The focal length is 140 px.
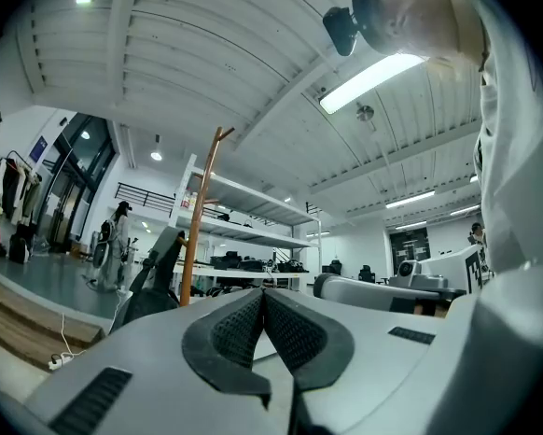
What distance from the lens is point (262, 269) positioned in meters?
1.49

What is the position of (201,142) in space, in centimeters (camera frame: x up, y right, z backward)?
(112.9, -103.0, -181.0)

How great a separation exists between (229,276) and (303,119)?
2039mm

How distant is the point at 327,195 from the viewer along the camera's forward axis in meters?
3.55

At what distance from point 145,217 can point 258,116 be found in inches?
246.38

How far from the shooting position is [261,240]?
70.92 inches

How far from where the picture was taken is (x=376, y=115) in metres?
1.40

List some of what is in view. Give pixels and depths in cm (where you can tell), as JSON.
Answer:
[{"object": "pole", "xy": [196, 225], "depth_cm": 45.0}, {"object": "backpack", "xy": [155, 283]}]

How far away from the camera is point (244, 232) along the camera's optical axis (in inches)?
54.86

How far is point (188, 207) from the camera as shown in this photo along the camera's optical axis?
40.21 inches

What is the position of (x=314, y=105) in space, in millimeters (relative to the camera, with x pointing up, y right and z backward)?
(1364, 546, -1446)

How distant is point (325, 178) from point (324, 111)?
154.4cm

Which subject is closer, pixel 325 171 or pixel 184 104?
pixel 184 104

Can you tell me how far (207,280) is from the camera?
11.507ft

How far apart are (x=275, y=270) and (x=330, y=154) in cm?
204.7

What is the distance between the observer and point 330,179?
112.25 inches

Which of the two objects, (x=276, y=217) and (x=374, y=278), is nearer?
(x=276, y=217)

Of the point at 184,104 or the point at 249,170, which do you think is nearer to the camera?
the point at 184,104
